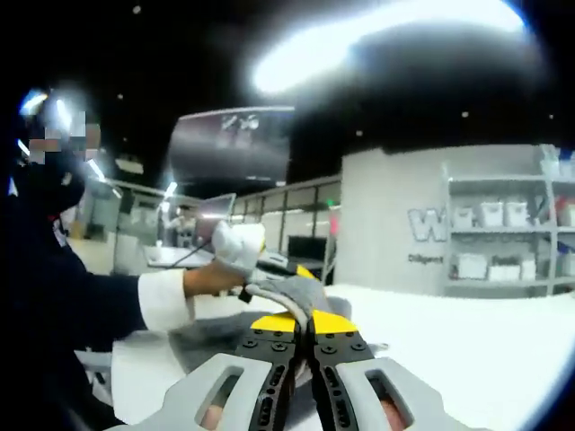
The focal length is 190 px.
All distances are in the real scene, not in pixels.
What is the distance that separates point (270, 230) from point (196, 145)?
172.43 inches

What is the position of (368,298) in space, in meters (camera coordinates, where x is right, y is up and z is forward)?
(0.321, -0.349, 0.798)

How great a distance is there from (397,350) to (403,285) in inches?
95.81

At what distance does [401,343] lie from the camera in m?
0.34

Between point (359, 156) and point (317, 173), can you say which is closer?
point (359, 156)

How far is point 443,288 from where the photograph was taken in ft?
4.82

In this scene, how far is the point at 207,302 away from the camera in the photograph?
527 mm

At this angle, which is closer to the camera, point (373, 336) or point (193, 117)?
point (373, 336)

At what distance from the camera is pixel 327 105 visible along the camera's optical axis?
2.21m

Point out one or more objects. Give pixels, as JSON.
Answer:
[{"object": "long bright light strip", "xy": [374, 21]}]

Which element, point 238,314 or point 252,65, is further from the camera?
point 252,65

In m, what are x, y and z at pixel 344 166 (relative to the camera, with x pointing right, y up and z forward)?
(0.761, 0.970, 3.081)

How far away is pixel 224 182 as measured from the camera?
0.68 metres

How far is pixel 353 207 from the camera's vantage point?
2.90 metres

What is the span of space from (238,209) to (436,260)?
5.82 meters

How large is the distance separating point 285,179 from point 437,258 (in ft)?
8.01

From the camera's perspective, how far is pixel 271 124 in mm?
672

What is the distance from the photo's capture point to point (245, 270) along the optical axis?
26.5 centimetres
